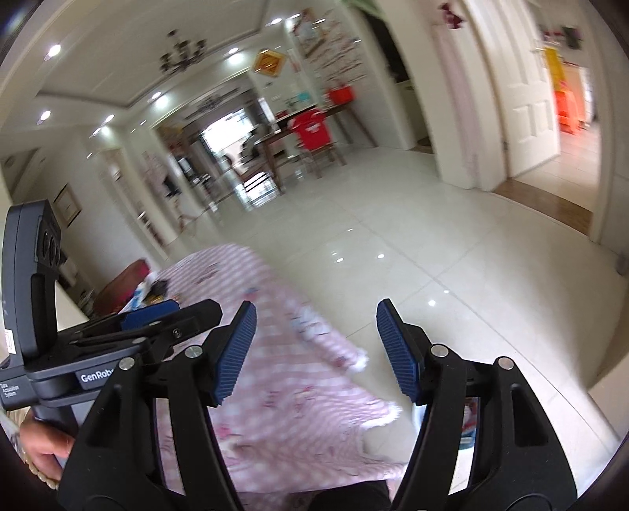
[INFO] straight-line distance the point at x=114, y=249 to the point at x=420, y=122 (m): 4.25
[INFO] the point at x=420, y=122 vs the point at x=339, y=417 nearer: point at x=339, y=417
[INFO] front-most of the point at x=379, y=145, the point at x=343, y=306: point at x=343, y=306
[INFO] viewer distance to the point at x=322, y=303 (m): 1.23
[INFO] the point at x=114, y=249 distance from viewpoint (m): 2.49
[INFO] camera range to the point at x=448, y=265 (m): 1.05
